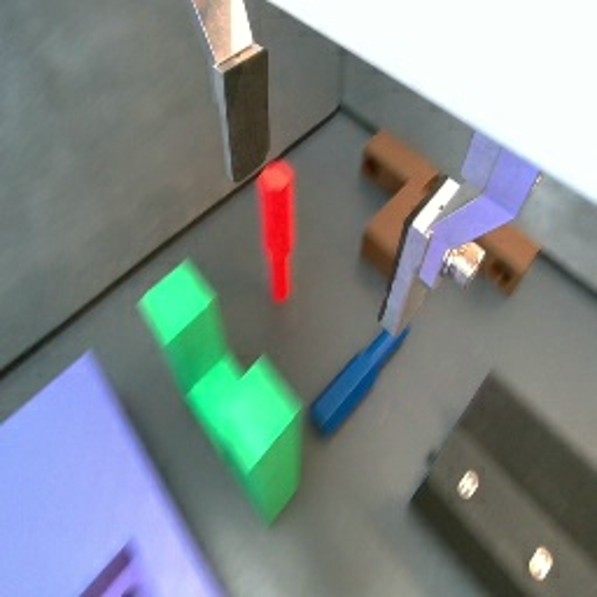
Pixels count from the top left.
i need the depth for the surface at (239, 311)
32.6 cm
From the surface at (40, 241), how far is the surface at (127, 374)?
11.1 cm
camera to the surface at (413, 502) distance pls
24.4 cm
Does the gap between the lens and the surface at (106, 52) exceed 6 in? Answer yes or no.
yes
